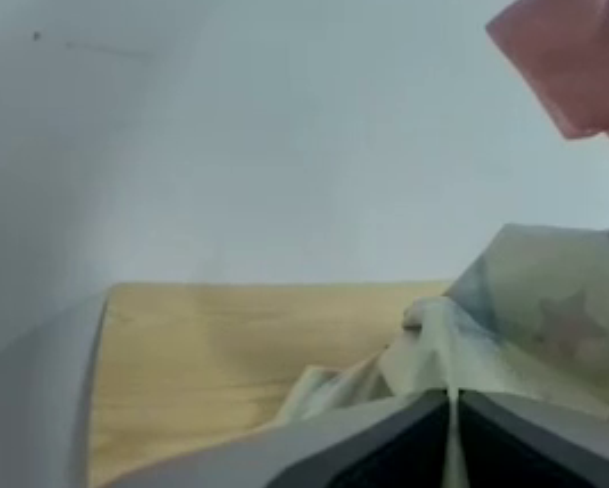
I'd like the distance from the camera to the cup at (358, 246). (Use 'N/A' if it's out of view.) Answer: N/A
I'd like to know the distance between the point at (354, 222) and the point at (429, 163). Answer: About 0.161 m.
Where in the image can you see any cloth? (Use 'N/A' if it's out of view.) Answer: (578, 39)
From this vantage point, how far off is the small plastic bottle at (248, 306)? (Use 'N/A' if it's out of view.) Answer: N/A
